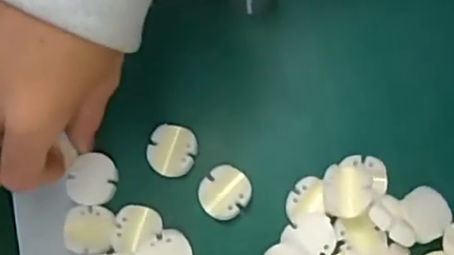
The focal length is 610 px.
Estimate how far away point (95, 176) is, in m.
0.327
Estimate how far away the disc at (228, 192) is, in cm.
32.8
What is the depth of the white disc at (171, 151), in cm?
33.5
